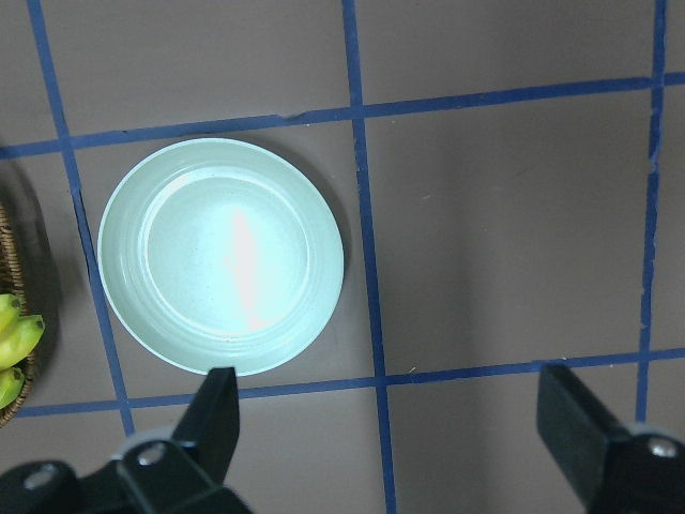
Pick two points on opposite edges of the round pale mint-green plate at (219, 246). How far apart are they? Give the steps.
Actual size ~ 19.7 cm
Opposite edges: (97, 252), (342, 259)
Size in pixels = sqrt((342 - 97)**2 + (259 - 252)**2) = 245 px
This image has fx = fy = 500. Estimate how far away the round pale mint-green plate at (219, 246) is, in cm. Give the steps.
Depth = focal length * actual size / size in pixels = 500 * 19.7 / 245 = 40.2 cm
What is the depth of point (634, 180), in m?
0.415
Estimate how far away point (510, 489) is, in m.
0.487
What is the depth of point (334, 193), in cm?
41.6
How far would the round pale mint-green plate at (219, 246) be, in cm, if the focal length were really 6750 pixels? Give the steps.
Depth = focal length * actual size / size in pixels = 6750 * 19.7 / 245 = 542.8 cm
